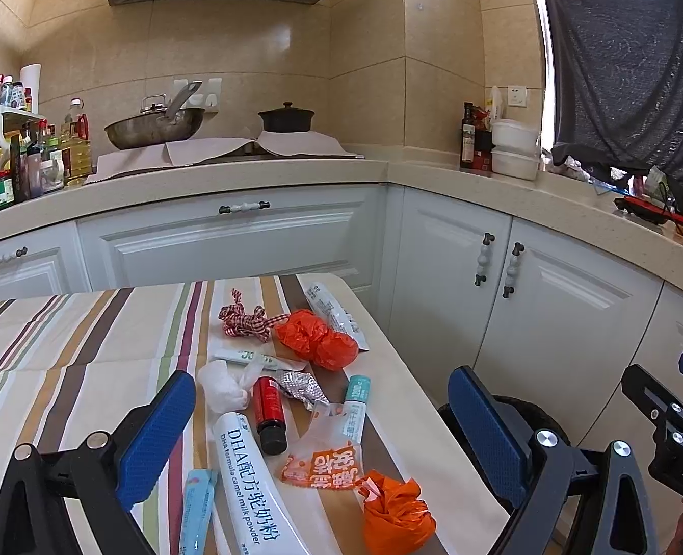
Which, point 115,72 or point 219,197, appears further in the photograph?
point 115,72

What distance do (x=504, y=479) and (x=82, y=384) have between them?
36.5 centimetres

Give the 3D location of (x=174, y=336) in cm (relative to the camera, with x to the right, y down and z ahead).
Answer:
(-20.3, 7.2, 33.7)

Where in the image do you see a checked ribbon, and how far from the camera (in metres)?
(242, 321), 0.343 metres

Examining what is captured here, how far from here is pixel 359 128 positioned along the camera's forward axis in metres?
1.099

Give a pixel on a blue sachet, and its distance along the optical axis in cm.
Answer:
(195, 521), 13.5 cm

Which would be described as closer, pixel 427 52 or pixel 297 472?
pixel 297 472

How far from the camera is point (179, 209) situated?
0.601 meters

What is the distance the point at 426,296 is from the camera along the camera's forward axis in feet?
2.702

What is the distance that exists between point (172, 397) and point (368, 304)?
3.054ft

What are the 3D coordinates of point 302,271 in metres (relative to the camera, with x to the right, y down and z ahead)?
(-0.104, -0.017, 0.831)

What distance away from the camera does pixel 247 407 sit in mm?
248

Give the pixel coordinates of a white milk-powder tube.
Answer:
(260, 499)

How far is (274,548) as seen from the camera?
12.7cm

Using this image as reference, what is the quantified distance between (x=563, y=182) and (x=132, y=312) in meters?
1.215

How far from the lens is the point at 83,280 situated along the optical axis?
521 mm

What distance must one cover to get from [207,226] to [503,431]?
2.281 feet

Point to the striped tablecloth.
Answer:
[36, 351]

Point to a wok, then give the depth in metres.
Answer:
(154, 126), 0.642 metres

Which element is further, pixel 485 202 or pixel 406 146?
pixel 406 146

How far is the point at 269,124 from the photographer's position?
905 mm

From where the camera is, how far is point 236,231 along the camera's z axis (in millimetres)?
694

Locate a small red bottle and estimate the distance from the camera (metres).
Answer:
(269, 415), 0.219 metres
